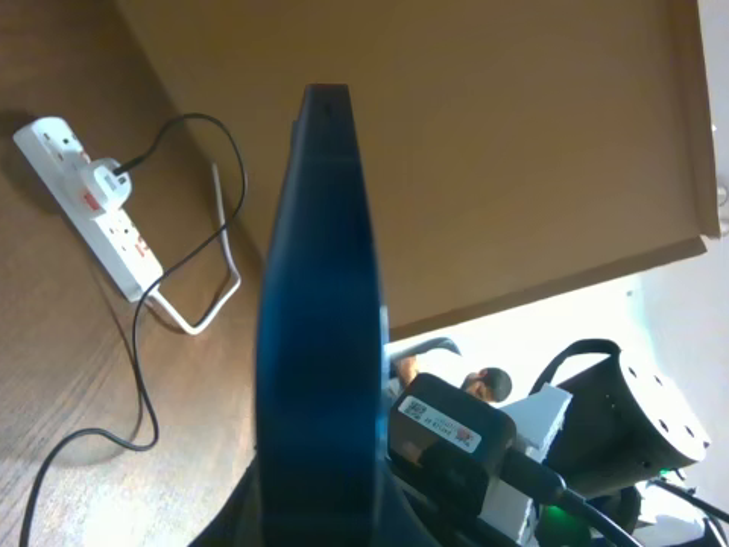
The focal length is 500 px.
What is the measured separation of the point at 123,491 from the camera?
1.404ft

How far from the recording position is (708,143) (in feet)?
2.65

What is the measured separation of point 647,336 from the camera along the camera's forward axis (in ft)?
9.11

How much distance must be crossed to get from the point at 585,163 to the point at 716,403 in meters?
2.78

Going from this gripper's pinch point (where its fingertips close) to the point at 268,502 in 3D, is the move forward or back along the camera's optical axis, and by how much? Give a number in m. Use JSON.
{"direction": "back", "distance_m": 0.036}

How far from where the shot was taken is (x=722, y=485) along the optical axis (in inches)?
124.60

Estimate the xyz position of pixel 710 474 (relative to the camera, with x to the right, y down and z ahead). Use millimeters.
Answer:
(2108, 1233, 3139)

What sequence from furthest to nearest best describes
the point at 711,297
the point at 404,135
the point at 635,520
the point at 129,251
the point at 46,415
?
the point at 711,297
the point at 404,135
the point at 129,251
the point at 46,415
the point at 635,520

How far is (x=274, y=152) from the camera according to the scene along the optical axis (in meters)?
0.87

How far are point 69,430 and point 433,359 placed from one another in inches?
102.77

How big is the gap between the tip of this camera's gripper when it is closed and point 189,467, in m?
0.51

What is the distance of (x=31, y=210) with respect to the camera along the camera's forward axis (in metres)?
0.44

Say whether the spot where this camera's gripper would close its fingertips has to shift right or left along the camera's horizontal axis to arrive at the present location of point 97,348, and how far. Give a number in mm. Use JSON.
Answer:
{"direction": "left", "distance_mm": 251}

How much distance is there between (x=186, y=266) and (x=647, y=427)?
58.7 cm

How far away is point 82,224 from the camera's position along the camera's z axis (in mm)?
485

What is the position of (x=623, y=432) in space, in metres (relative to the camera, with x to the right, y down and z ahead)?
(0.119, 0.073, 0.235)

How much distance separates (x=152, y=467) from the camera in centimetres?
47.5

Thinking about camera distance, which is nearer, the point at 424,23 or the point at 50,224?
the point at 50,224

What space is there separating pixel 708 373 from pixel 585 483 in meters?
3.17

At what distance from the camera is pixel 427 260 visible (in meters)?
0.95

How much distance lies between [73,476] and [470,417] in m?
0.36

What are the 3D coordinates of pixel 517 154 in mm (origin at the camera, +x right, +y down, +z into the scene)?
(255, -201, 849)

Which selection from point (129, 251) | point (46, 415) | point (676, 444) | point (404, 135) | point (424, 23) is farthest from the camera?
point (404, 135)

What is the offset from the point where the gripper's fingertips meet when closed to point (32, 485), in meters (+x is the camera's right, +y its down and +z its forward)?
(-0.239, 0.124, 0.252)

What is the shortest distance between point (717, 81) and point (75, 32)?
2560mm

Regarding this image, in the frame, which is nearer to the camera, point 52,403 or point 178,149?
point 52,403

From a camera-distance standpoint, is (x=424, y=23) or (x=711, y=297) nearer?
(x=424, y=23)
